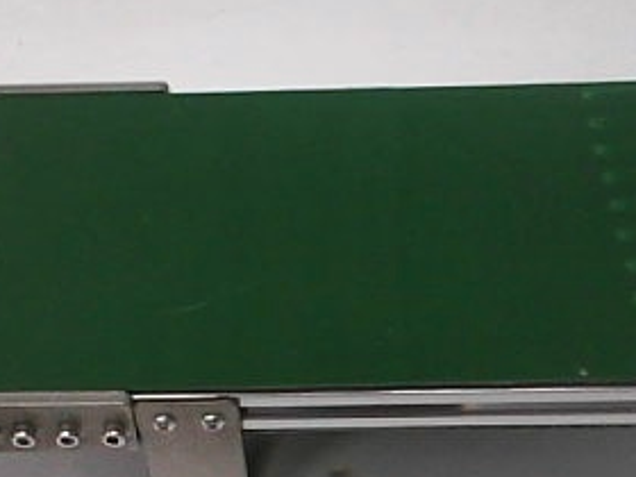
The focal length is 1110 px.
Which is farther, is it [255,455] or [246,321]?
[255,455]

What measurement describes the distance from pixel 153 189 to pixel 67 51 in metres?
0.201

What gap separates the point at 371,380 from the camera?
35.3 centimetres

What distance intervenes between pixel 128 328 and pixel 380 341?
84 mm

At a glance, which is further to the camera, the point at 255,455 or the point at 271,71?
the point at 271,71

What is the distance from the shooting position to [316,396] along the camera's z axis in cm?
35.2

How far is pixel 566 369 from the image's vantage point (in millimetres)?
353

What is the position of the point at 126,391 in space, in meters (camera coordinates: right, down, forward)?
(-0.061, 0.049, 0.351)

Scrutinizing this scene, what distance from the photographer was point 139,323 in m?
0.371

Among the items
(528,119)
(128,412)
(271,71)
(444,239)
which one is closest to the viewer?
(128,412)

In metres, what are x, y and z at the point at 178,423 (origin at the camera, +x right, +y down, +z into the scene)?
(-0.045, 0.060, 0.357)

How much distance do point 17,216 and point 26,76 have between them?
0.187 metres

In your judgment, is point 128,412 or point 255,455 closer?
point 128,412

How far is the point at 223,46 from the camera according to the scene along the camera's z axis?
1.923ft

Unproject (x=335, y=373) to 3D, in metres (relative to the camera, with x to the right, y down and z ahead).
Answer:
(0.005, 0.043, 0.354)

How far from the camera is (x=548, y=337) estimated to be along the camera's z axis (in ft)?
1.188

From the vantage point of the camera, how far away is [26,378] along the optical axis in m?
0.355

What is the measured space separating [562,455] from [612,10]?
282 mm

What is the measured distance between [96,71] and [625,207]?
0.291 metres

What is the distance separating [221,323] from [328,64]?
0.780 feet

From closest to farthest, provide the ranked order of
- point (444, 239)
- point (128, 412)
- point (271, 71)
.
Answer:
point (128, 412)
point (444, 239)
point (271, 71)

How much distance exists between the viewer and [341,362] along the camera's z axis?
14.09 inches

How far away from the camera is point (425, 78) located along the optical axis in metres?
0.565
